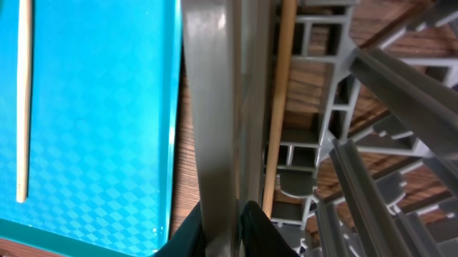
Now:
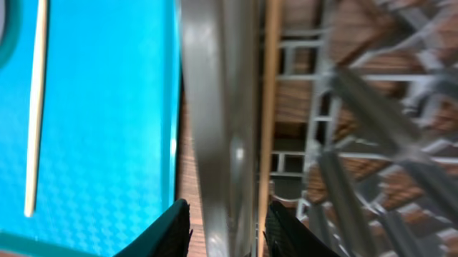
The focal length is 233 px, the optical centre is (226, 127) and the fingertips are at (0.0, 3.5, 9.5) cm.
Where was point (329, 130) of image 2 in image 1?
[347, 121]
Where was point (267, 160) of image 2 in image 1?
[275, 153]
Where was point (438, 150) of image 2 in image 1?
out of view
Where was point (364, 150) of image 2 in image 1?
[385, 145]
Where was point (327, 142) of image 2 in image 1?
[344, 134]
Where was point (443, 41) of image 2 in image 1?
out of view
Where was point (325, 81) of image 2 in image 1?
[345, 64]
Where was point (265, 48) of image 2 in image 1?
[281, 22]
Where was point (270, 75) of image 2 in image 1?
[286, 56]
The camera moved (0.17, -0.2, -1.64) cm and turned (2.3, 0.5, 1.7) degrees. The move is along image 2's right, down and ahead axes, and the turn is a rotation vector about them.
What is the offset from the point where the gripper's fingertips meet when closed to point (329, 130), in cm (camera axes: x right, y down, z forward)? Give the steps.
In image 1: (347, 121)
Lens distortion: small
Corrected for the turn = (347, 121) rotated by (-2.3, -0.5, -1.7) degrees = (344, 127)
Shift in x = 344 - 329 = 15 px
Pixels from centre = 344 - 226 = 118 px
Depth = (focal length * move right - pixels from centre * move ahead) / shift = (233 * 0.17 - 118 * (-1.64)) / 15 = (39.61 - (-193.52)) / 15 = 233.13 / 15 = 15.5 cm
Right of the camera = (x - centre x) * depth / focal length = (329 - 226) * 15.5 / 233 = 6.9 cm
Down from the camera = (y - centre y) * depth / focal length = (130 - 127) * 15.5 / 233 = 0.2 cm
From the fingertips = (right, down, depth) - fingertips = (6.9, 0.2, 15.5) - (0.0, 3.5, 9.5) = (6.9, -3.3, 6.0) cm
Would closing now pinch that exact spot? no
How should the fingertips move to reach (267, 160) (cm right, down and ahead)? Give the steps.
In image 1: (275, 153)
Lens distortion: small
Corrected for the turn = (275, 153) rotated by (-2.3, -0.5, -1.7) degrees = (274, 161)
Shift in x = 274 - 267 = 7 px, too small to triangulate
Estimated depth: about 15.9 cm
Right of the camera = (x - centre x) * depth / focal length = (267 - 226) * 15.9 / 233 = 2.8 cm
Down from the camera = (y - centre y) * depth / focal length = (160 - 127) * 15.9 / 233 = 2.3 cm
From the fingertips = (right, down, depth) - fingertips = (2.8, 2.3, 15.9) - (0.0, 3.5, 9.5) = (2.8, -1.2, 6.4) cm
Would closing now pinch that exact spot? no
